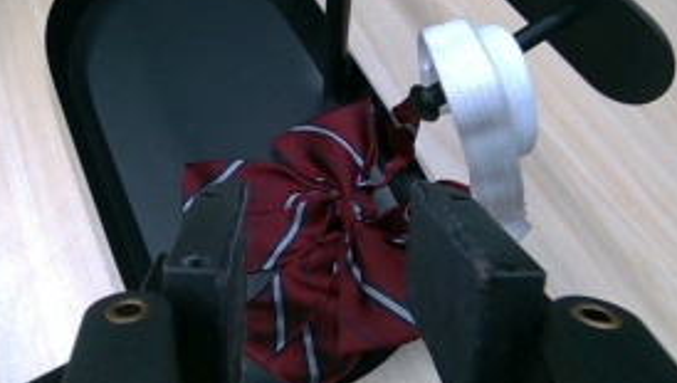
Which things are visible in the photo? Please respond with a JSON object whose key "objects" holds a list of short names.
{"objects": ["dark red striped bow", "white band", "black stand with tray-like base", "black gripper jaws", "light wood-grain surface"]}
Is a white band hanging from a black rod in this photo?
Yes, it is.
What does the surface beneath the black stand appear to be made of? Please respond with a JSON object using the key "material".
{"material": "light wood or wood-effect laminate"}
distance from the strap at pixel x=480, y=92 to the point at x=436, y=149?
8.0 inches.
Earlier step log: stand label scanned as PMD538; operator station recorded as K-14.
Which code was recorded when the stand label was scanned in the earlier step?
The stand label was scanned as PMD538.
